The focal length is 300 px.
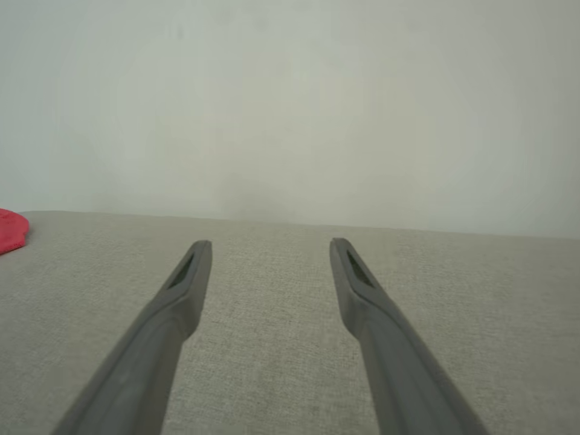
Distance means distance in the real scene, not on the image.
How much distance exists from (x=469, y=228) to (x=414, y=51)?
290mm

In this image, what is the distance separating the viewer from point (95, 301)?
26.6 cm

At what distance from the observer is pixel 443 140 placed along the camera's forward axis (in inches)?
17.71

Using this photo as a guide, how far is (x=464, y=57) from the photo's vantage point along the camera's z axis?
1.305 feet

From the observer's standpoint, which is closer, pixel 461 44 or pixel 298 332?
pixel 298 332

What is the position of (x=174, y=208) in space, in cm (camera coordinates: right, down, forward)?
(-24.7, -2.0, 62.5)

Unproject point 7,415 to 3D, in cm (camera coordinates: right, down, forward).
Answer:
(-18.2, 12.8, 17.5)

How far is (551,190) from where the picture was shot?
0.45 metres

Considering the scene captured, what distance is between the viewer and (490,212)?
0.48 metres

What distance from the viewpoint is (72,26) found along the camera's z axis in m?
0.50

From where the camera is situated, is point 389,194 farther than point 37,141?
No

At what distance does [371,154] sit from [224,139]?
255 millimetres

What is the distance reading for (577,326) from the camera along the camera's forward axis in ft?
0.72

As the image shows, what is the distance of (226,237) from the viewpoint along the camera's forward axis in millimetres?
370

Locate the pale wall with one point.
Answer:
(281,109)

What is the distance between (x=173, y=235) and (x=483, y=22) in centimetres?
48.5

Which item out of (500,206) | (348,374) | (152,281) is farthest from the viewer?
(500,206)

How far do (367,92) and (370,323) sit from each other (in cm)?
43.4
